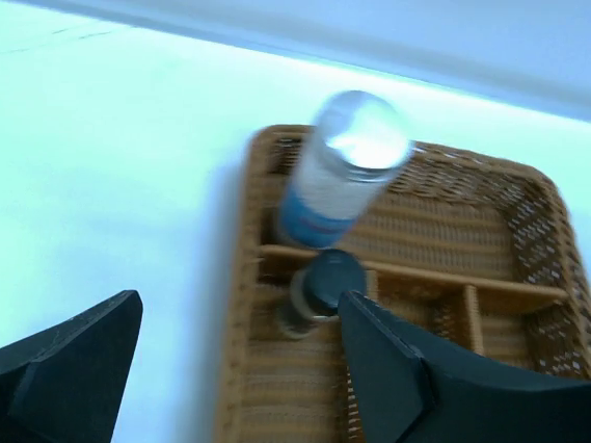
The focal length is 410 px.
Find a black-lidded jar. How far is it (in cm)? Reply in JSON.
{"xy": [336, 272], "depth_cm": 24.7}
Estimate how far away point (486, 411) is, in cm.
5.5
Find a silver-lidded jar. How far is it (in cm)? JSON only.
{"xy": [356, 150], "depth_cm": 23.1}
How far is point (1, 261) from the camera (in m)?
0.334
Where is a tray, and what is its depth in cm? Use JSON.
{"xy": [464, 246], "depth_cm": 39.3}
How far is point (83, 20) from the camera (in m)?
0.453
